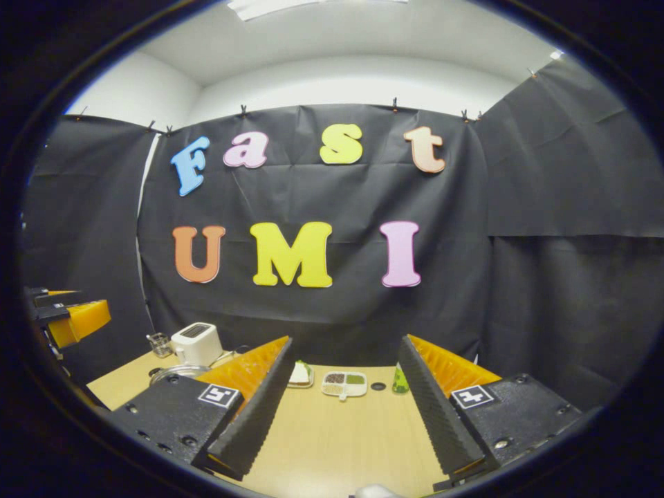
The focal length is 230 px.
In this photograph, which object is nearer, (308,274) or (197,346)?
(197,346)

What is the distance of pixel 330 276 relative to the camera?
932mm

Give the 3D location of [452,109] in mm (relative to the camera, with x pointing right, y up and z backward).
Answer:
(642, 882, -853)

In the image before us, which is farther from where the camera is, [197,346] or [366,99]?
[366,99]

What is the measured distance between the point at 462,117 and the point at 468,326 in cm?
123.3

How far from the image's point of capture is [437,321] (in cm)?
87.3

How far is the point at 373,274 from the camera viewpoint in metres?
0.912

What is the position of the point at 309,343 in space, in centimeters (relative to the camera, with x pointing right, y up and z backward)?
(-10.8, -48.7, -92.5)

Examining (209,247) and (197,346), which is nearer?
(197,346)

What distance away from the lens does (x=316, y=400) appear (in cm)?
57.2

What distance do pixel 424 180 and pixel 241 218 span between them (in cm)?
85.4

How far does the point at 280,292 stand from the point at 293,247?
9.19 inches

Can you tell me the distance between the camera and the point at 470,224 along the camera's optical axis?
2.828 feet

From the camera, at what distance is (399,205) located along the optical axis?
35.69 inches

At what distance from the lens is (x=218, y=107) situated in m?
0.948

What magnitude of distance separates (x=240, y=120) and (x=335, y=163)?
0.651m

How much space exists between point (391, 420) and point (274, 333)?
660 mm

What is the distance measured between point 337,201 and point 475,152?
76.4 cm

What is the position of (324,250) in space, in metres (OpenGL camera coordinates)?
(-0.031, -0.008, -0.934)

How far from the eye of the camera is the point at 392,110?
892mm

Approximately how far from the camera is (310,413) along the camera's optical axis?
0.505 meters
